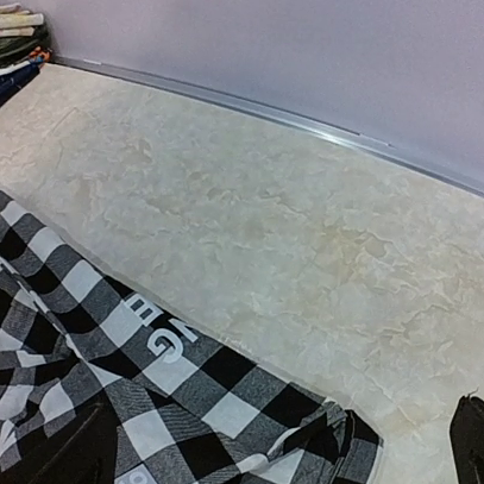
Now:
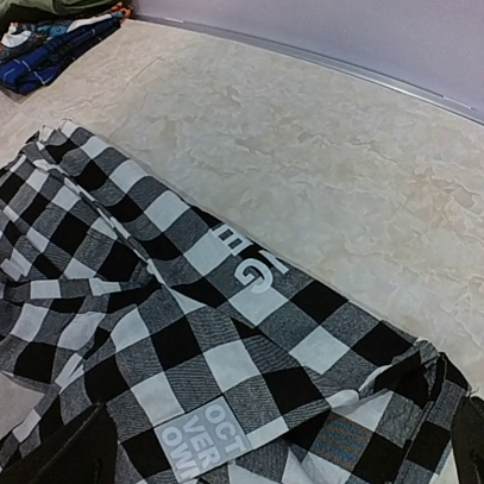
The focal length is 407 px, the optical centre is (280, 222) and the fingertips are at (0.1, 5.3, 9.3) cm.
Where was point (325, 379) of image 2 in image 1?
[237, 443]
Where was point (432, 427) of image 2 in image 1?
[343, 481]
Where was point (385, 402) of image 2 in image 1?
[297, 460]
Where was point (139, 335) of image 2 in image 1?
[64, 408]
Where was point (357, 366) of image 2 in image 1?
[267, 428]
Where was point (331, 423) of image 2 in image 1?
[246, 483]
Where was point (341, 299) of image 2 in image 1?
[250, 364]
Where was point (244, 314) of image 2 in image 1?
[158, 384]
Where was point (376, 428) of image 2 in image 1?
out of view
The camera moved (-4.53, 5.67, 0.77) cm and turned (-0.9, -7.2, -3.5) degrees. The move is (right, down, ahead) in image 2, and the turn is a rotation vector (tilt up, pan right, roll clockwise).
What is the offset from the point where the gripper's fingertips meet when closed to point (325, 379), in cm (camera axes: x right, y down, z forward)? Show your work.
Match in image 1: (237, 443)
Lens distortion: too large to triangulate
Estimated depth ≈ 30.9 cm
Right of the camera ≈ 3.7 cm
Down from the camera ≈ 12.6 cm
From the fingertips = (right, down, depth) - fingertips = (3.7, 12.6, 30.9) - (0.1, 5.3, 9.3) = (3.6, 7.3, 21.6) cm
Between the fingers? no
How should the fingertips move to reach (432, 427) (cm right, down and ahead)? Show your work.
Match in image 1: (343, 481)
Lens distortion: too large to triangulate
Estimated depth ≈ 28.7 cm
Right of the camera ≈ 12.4 cm
Down from the camera ≈ 16.8 cm
From the fingertips = (right, down, depth) - fingertips = (12.4, 16.8, 28.7) - (0.1, 5.3, 9.3) = (12.3, 11.5, 19.4) cm
Between the fingers? no
